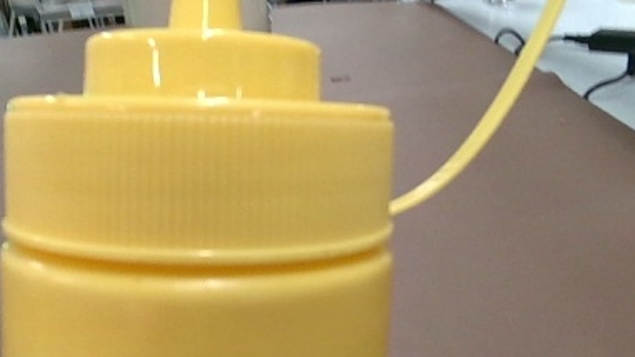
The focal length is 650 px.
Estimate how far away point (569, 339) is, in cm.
39.6
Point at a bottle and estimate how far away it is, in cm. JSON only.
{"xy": [197, 261], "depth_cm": 7.3}
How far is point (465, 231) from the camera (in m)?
0.528
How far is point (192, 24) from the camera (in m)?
0.092
